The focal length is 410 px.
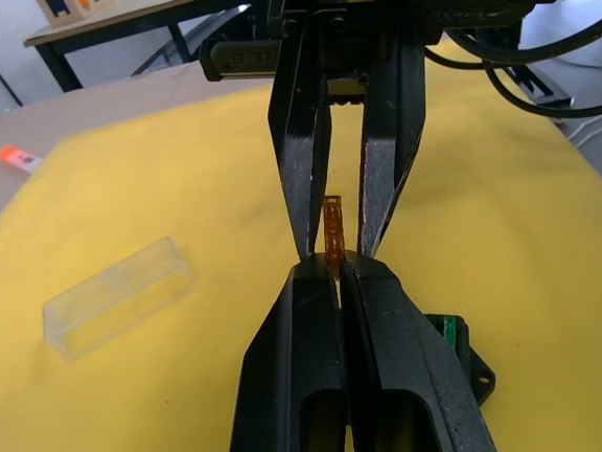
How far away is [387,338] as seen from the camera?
0.07 m

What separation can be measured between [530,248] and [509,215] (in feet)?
0.09

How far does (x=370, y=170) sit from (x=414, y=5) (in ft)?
0.17

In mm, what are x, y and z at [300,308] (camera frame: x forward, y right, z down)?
(72, 0, 14)

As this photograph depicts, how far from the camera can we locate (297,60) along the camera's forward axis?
12.7 centimetres

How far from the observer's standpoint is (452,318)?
160mm

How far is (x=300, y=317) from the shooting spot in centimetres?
7.0

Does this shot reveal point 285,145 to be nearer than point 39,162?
Yes

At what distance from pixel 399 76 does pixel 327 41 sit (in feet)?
0.08

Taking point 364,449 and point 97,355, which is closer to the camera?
point 364,449

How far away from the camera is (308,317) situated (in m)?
0.07

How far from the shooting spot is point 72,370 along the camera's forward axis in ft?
0.79

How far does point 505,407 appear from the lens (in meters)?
0.17

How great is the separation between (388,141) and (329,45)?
0.04 m

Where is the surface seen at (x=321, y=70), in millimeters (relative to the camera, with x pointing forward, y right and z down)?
(128, 6, -48)

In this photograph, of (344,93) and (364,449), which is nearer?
(364,449)

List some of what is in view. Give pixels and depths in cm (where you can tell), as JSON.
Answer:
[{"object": "clear cover", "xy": [115, 297]}, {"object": "small amber fuse", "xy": [332, 232], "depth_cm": 9.5}]

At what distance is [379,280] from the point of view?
0.255ft
